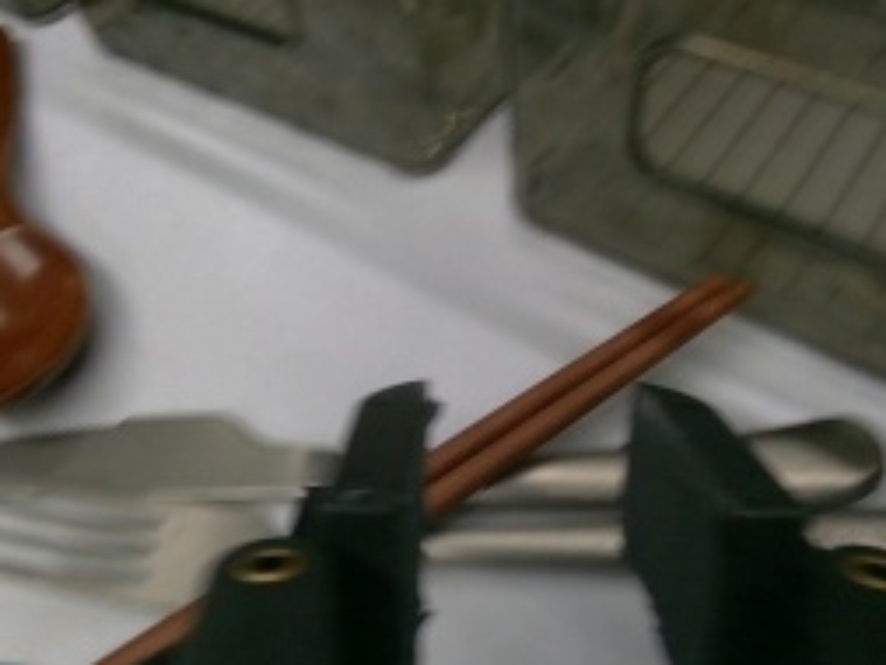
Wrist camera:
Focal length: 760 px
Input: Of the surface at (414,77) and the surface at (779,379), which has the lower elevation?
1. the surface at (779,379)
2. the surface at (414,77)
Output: 1
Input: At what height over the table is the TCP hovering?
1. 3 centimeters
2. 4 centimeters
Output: 2
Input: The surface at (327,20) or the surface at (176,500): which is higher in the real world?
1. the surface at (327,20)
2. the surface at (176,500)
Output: 1
